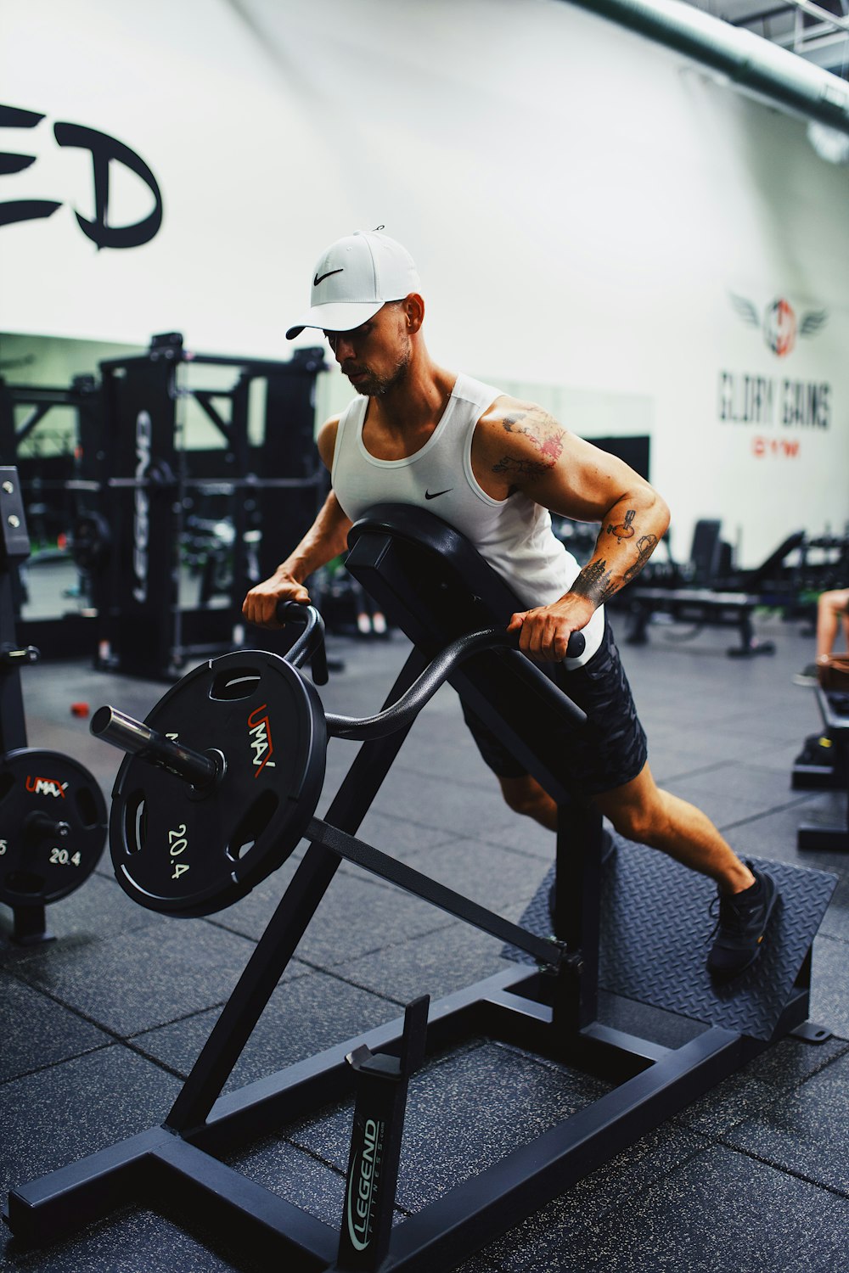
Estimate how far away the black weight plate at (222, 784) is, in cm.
140.2
